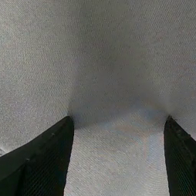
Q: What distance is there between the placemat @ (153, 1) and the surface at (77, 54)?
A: They're about 3.7 centimetres apart.
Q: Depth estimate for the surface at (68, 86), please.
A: The depth is 13.6 centimetres.
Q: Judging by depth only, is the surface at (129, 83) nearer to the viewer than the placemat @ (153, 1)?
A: no
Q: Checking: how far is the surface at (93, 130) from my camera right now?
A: About 15.3 centimetres from the camera.
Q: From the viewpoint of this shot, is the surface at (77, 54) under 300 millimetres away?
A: yes
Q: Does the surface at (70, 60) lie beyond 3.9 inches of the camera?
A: yes
